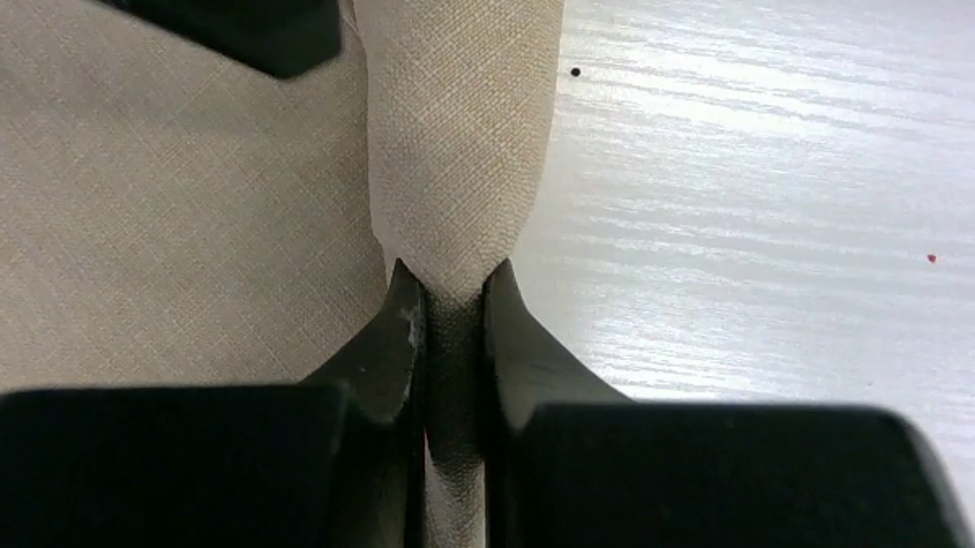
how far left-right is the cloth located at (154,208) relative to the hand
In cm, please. left by 7.9 cm
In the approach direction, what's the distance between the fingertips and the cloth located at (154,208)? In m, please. 0.021 m
